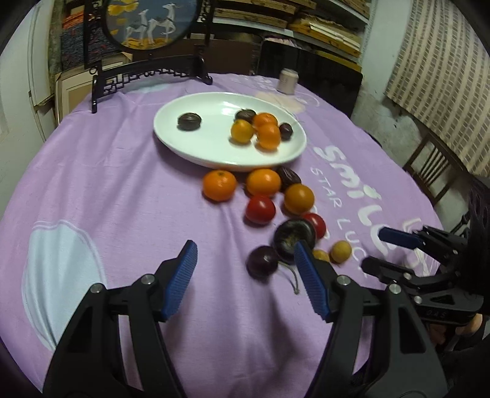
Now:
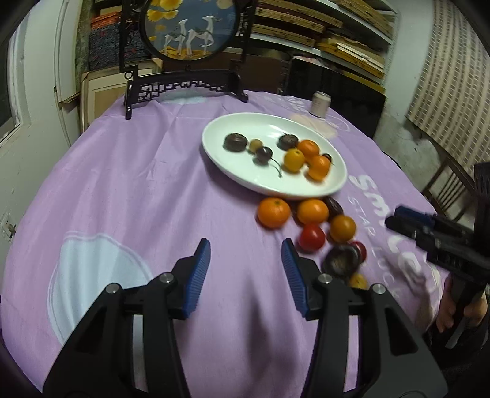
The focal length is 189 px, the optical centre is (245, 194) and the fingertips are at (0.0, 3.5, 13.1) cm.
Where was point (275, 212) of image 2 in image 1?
[219, 183]
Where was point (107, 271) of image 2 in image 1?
[65, 254]
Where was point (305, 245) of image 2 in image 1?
[253, 217]
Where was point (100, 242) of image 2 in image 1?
[60, 228]
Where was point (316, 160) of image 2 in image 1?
[265, 129]
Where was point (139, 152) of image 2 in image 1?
[100, 141]
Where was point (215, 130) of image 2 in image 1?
[169, 112]
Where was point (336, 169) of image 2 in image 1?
[295, 139]
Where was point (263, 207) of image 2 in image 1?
[207, 180]
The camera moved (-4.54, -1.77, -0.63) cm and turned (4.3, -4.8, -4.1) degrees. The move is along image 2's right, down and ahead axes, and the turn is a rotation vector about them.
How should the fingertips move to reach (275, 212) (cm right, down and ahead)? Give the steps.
In image 1: (219, 183)
Lens distortion: small
Without the rotation = (219, 183) rotated by (-4.3, 4.8, 4.1) degrees = (235, 196)
Disparity in x = 235 - 275 = -40 px
Pixels from centre = 235 - 245 = -10 px
Depth = (focal length · move right - pixels from centre · move ahead) / disparity = (189 · (-4.54) - (-10) · (-0.63)) / (-40) = (-858.06 - 6.3) / (-40) = -864.36 / (-40) = 21.6 cm
Right of the camera ≈ 3.6 cm
Down from the camera ≈ 2.1 cm
From the fingertips = (right, down, depth) - fingertips = (3.6, 2.1, 21.6) - (0.0, 3.5, 13.1) = (3.6, -1.4, 8.5) cm
Is that point where the fingertips would close? no
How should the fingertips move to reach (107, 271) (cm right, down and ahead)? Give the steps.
In image 1: (65, 254)
Lens distortion: too large to triangulate
Depth ≈ 13.7 cm
Right of the camera ≈ -13.6 cm
Down from the camera ≈ 7.5 cm
From the fingertips = (right, down, depth) - fingertips = (-13.6, 7.5, 13.7) - (0.0, 3.5, 13.1) = (-13.6, 4.0, 0.6) cm
Is that point where the fingertips would close? no
